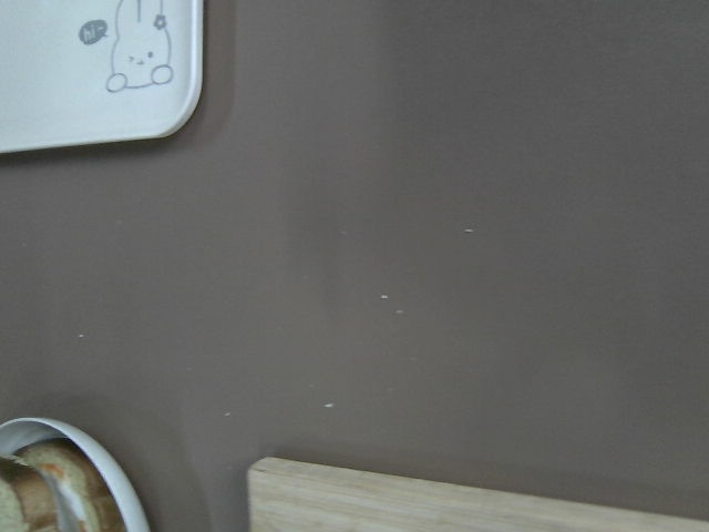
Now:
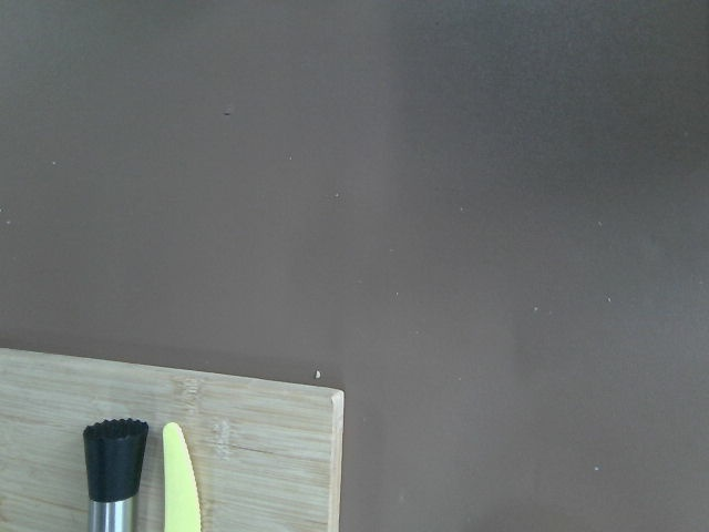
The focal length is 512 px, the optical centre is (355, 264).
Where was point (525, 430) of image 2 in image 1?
out of view
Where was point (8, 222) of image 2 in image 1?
[399, 312]
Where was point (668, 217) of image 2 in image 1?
out of view
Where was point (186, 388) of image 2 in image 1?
out of view
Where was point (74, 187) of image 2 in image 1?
[508, 264]
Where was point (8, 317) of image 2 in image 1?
[414, 437]
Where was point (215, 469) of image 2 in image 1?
out of view
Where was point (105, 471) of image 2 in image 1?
out of view
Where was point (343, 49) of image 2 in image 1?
out of view
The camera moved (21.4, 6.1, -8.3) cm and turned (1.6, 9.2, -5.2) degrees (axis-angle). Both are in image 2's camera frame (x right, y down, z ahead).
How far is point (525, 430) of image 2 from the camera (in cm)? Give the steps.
In image 1: out of view, so can't triangulate
Estimated depth ≈ 24.9 cm
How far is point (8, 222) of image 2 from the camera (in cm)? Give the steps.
In image 1: (399, 312)
Lens distortion: small
Without the rotation = (399, 312) rotated by (-1.6, -9.2, 5.2) degrees = (312, 327)
Parallax in x = 312 - 8 = 304 px
Pixels from centre = 312 - 355 = -43 px
Depth = (focal length * move right - pixels from centre * move ahead) / parallax = (512 * 21.4 - (-43) * (-8.3)) / 304 = (10956.8 - 356.9) / 304 = 10599.9 / 304 = 34.9 cm
